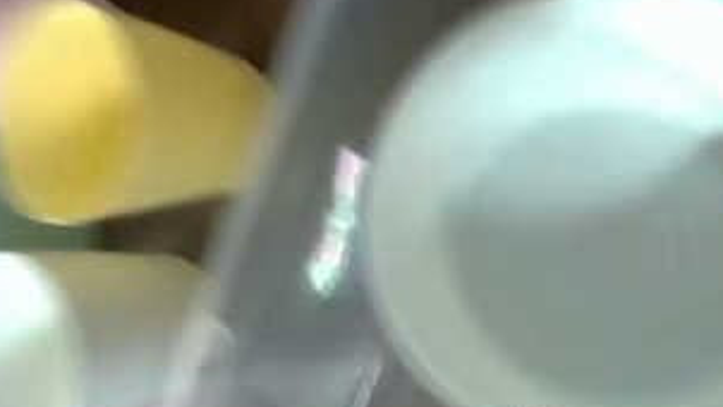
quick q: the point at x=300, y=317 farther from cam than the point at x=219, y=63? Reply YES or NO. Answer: NO
